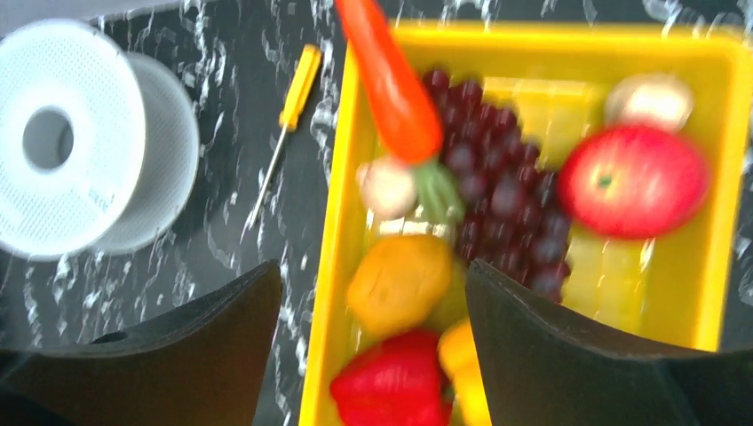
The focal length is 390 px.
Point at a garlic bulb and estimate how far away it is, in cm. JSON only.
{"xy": [649, 99], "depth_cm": 24.2}
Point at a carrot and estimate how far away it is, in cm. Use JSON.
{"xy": [406, 119], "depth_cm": 25.5}
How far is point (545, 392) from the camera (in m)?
0.079
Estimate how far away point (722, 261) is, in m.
0.218
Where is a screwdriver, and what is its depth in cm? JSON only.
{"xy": [309, 61], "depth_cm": 32.4}
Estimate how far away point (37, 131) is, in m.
0.330
